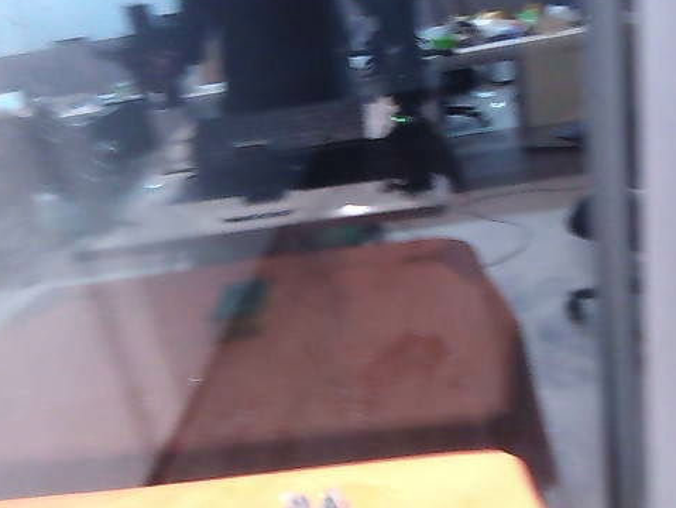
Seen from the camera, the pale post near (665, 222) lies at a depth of 0.41 metres.
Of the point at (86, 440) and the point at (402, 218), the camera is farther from the point at (402, 218).
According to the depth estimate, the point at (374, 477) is 0.55 metres from the camera.
